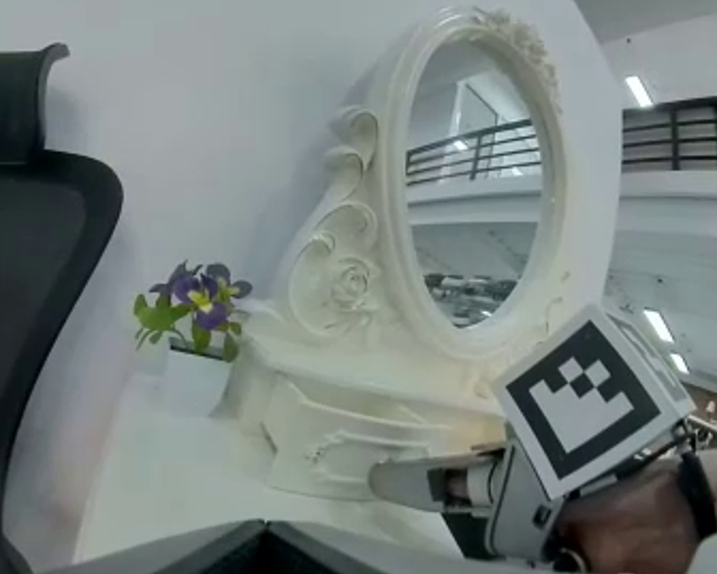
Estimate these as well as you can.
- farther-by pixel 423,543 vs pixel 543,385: 6.0 centimetres
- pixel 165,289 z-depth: 26.1 centimetres
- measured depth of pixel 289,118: 47.7 centimetres
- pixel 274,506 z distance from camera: 19.4 centimetres
